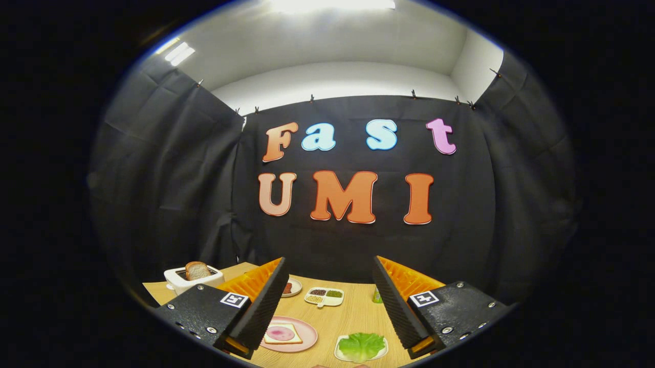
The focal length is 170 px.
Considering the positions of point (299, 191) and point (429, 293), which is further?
point (299, 191)

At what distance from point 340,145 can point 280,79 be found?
2084 millimetres

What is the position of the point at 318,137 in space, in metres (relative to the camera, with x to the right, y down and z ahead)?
(-0.100, -0.434, 1.144)

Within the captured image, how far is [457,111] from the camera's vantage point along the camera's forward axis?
98.1cm

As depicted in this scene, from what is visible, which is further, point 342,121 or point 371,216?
point 342,121

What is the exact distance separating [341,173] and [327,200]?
0.202 metres

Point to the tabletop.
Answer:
(348, 319)

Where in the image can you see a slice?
[196,270]

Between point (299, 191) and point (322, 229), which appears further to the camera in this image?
point (299, 191)

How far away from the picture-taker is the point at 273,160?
1.202 metres

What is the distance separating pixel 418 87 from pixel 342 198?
193.6cm

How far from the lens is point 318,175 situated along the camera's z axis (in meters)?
1.043

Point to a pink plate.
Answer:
(307,337)

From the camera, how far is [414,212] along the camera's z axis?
0.843 m

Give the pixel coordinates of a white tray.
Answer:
(338, 352)

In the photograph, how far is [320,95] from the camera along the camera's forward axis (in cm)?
147.6

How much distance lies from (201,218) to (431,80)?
3.129 meters

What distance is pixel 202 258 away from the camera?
0.844 metres

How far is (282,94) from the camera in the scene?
6.062 ft

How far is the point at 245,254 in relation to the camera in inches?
43.35

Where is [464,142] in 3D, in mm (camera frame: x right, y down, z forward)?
(955, -402, 890)
